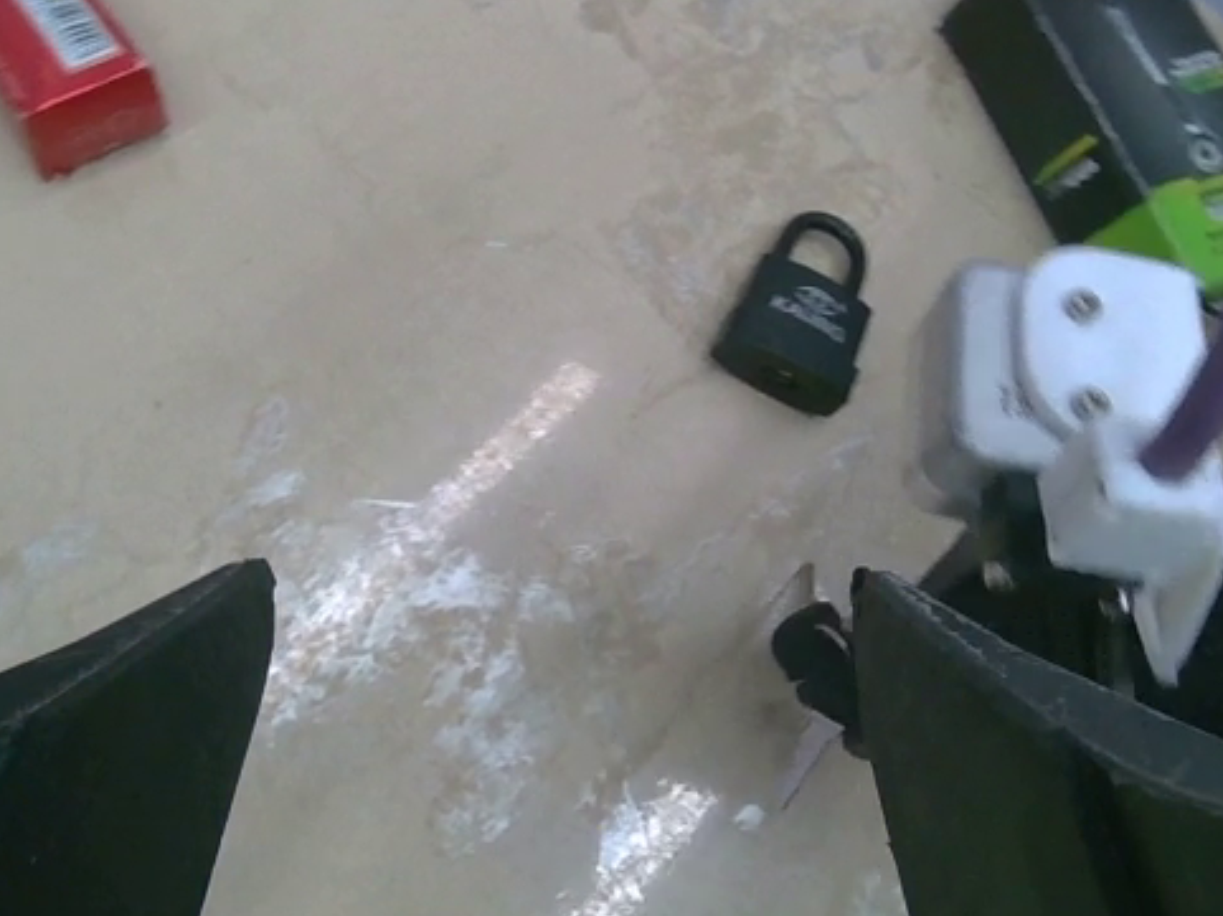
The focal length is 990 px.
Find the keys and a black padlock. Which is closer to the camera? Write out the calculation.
Keys: pixel (808, 660), depth: about 31.4 cm
Black padlock: pixel (797, 313), depth: about 39.3 cm
Compare the depths: 31.4 < 39.3
Answer: keys
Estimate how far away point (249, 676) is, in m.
0.138
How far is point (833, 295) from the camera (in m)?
0.402
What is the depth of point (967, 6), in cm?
48.0
